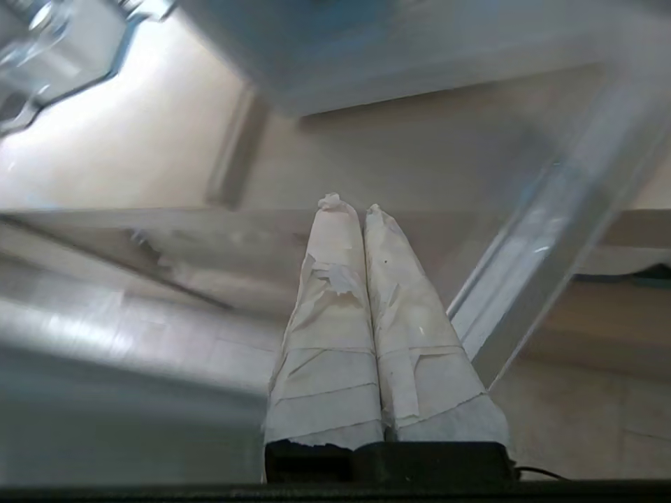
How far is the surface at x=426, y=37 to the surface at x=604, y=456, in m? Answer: 1.019
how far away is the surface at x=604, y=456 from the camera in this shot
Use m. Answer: 1.015
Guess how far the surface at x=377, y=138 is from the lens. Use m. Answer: 0.479
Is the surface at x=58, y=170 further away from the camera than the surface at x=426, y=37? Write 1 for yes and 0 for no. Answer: 1
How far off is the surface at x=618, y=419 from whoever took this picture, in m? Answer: 1.022
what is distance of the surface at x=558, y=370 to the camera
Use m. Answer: 1.083
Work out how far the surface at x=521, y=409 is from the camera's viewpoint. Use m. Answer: 1.133
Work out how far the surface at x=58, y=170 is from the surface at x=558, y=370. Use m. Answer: 1.203
